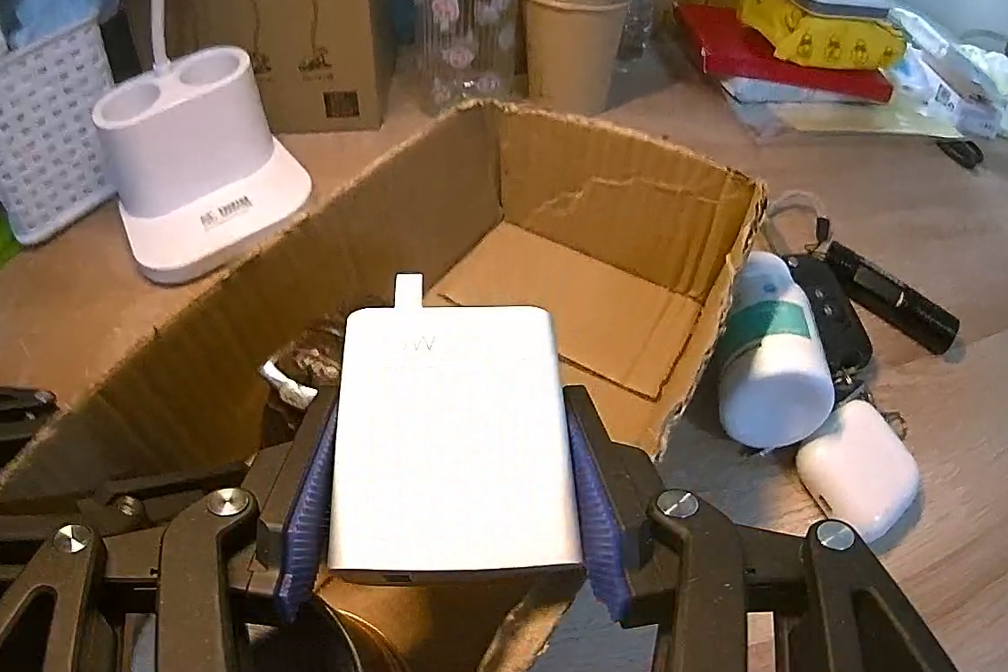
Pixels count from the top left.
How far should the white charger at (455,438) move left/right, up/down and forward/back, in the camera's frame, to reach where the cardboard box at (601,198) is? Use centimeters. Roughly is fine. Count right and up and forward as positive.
+6, +6, +13
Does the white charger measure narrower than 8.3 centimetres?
yes
